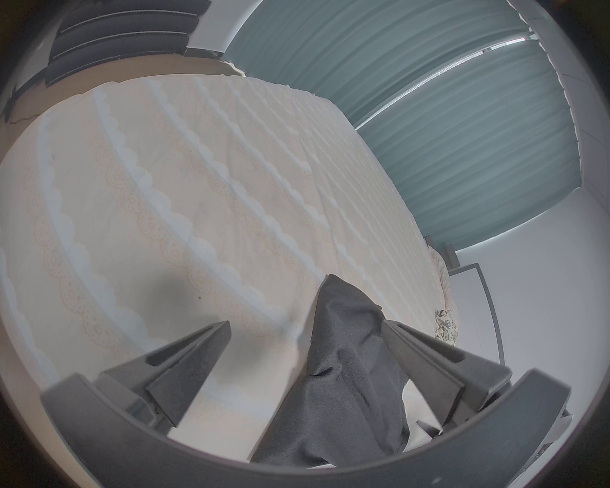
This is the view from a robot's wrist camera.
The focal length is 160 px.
i need the depth for point (267, 342)
About 12.9 centimeters
i need the depth for point (426, 238)
About 166.0 centimeters
i need the depth for point (180, 247)
About 10.9 centimeters
i need the depth for point (293, 338)
About 14.7 centimeters
i need the depth for point (197, 297)
About 10.6 centimeters
i need the depth for point (416, 249)
About 80.3 centimeters
How distant is point (267, 342) from point (293, 338)?
About 2.9 centimeters
Checking: how far is point (192, 209) from my camera right now?
About 12.5 centimeters
